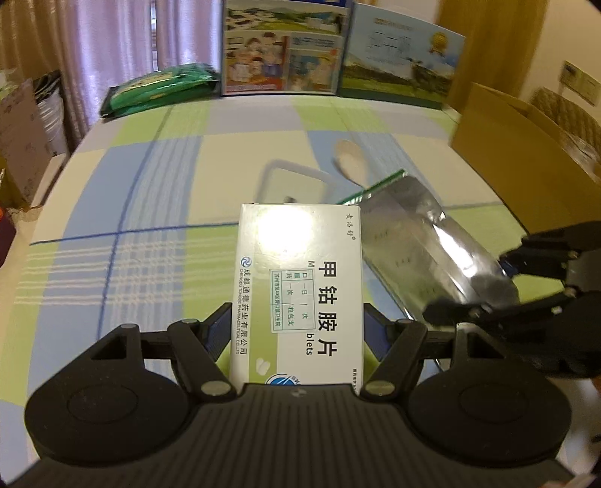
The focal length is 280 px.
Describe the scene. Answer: A black gripper holds a white and green box with Chinese text above a table with a checked cloth. Behind it are a silver packet next to another black gripper, a pale spoon and a clear plastic item. Further back are a green packet, illustrated books or boards, a cardboard box and light curtains.
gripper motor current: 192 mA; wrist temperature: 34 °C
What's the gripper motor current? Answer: The gripper motor current is 192 mA.
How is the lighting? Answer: The scene is brightly lit, with glare on the front of the white box and on the silver packet.
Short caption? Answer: Robot gripper holding a medicine box
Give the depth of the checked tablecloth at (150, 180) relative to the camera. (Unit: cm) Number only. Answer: 29
